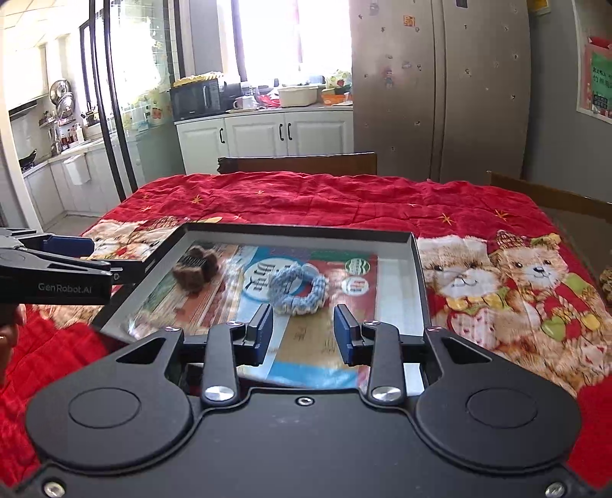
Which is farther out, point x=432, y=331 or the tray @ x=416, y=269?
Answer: The tray @ x=416, y=269.
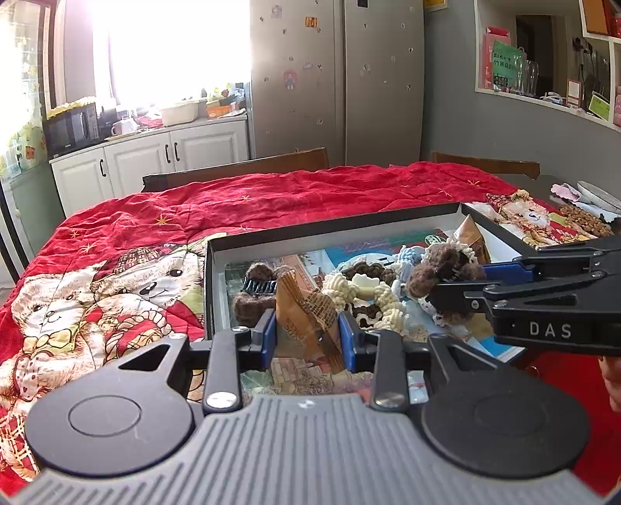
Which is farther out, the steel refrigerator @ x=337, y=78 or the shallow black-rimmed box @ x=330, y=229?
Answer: The steel refrigerator.
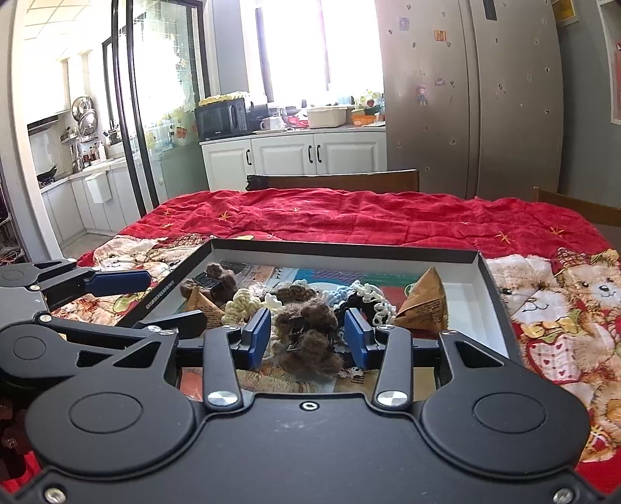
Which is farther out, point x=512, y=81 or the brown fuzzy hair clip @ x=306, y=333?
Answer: Point x=512, y=81.
